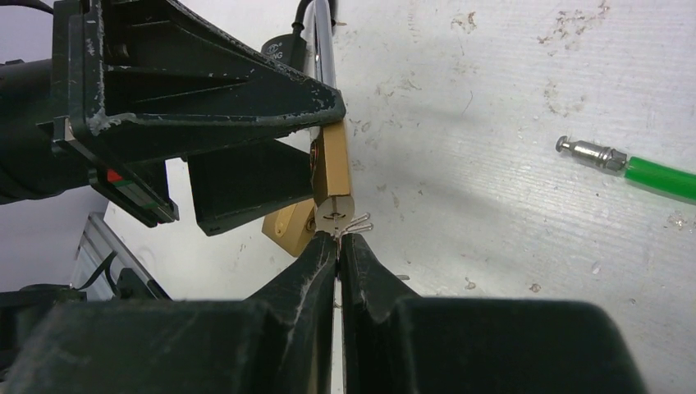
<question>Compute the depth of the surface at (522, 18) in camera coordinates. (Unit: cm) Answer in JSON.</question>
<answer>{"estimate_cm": 23.3}</answer>
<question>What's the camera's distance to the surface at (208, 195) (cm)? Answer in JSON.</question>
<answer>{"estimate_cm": 18.3}</answer>
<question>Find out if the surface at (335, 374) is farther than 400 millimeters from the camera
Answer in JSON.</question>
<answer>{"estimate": false}</answer>
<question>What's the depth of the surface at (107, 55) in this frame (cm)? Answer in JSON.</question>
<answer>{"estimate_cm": 11.6}</answer>
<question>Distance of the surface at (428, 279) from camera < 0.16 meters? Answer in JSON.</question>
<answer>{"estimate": false}</answer>
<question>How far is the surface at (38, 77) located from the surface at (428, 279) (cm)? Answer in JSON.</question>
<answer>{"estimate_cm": 23.0}</answer>
